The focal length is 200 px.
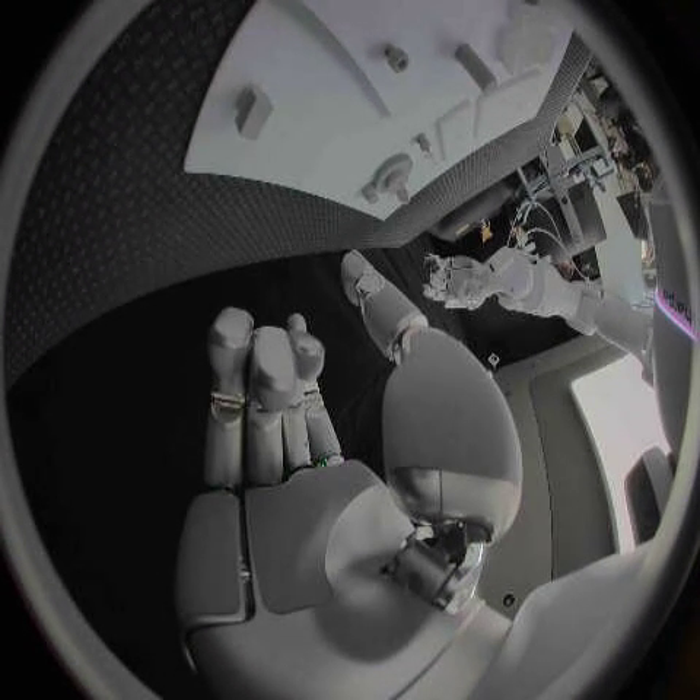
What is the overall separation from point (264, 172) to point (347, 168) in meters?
0.10

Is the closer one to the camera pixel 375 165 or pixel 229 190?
pixel 229 190

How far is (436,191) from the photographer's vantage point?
0.39m

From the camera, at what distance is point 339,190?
228 mm

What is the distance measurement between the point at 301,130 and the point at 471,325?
3639 millimetres

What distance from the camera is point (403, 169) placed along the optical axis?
22.0cm

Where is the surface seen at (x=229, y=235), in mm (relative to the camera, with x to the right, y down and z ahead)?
(-128, -102, 184)

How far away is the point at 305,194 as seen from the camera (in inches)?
8.04

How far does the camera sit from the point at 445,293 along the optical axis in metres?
0.37

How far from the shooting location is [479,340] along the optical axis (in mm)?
2974

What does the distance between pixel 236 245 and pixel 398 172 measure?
226 mm

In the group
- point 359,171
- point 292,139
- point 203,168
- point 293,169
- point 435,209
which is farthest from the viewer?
point 435,209

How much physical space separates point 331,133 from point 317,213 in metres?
0.12

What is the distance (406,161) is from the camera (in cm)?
20.9

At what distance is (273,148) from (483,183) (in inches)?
26.58

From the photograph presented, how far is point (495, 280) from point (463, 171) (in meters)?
0.22

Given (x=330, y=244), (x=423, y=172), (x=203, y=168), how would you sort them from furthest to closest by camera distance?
(x=330, y=244) > (x=423, y=172) > (x=203, y=168)

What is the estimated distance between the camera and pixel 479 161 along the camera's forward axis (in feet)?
0.99

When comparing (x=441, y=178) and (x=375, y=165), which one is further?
(x=441, y=178)

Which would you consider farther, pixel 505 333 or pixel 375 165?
pixel 505 333

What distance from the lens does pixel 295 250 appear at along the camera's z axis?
31.4cm

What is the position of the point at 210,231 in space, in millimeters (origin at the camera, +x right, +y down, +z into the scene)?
(-135, -96, 159)

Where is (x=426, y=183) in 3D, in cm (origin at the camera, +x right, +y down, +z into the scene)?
(16.4, -26.5, 31.9)
